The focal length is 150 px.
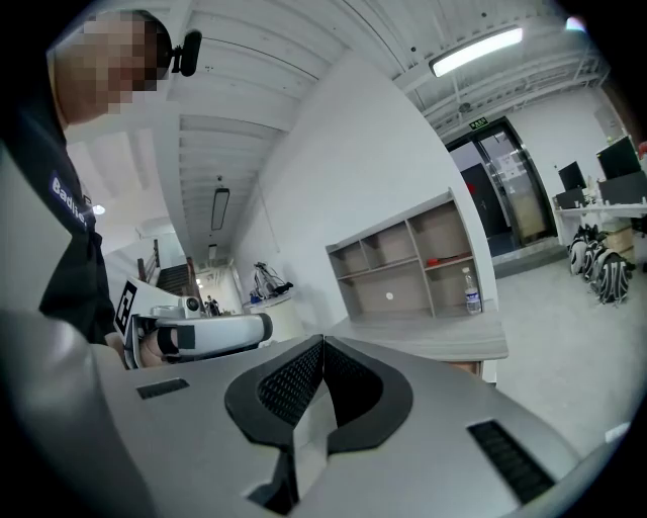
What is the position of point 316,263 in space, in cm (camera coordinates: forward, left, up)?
(145.0, 7.4, -2.9)

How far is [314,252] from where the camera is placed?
1.437 metres

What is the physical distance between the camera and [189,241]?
2.766 metres

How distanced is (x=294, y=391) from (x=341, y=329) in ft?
3.366

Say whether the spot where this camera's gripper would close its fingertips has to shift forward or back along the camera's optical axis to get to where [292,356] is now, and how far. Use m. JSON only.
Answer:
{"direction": "back", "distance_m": 0.031}

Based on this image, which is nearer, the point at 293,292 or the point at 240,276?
the point at 293,292

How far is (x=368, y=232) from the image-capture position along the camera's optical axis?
0.955 meters

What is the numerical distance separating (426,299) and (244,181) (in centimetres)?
266.2

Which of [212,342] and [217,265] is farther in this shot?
[217,265]

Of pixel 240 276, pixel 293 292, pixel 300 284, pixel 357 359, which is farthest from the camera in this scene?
pixel 240 276

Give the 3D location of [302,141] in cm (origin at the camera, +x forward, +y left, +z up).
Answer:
(124.1, 21.1, 114.9)

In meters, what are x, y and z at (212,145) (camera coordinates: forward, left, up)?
(1.250, 1.269, 1.309)

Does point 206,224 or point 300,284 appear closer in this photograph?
point 300,284

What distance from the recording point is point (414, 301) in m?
0.866

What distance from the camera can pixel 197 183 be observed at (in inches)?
64.76

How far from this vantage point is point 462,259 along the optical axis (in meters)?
0.546

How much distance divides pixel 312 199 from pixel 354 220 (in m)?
0.479

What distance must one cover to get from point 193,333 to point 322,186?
4.250 ft

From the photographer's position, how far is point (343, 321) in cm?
114.4

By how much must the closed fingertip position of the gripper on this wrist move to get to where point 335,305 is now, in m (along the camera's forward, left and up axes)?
(1.282, -0.104, -0.363)

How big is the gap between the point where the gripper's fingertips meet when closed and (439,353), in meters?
0.606

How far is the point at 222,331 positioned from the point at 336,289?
1271 mm

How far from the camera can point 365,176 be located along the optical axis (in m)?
0.920

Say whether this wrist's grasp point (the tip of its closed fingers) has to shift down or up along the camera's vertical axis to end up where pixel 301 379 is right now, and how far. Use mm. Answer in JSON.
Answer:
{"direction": "down", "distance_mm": 19}

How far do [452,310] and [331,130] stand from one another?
1.500 metres

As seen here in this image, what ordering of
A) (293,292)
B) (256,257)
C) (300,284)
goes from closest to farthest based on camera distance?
(293,292), (300,284), (256,257)

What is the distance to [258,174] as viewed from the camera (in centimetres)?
198.0
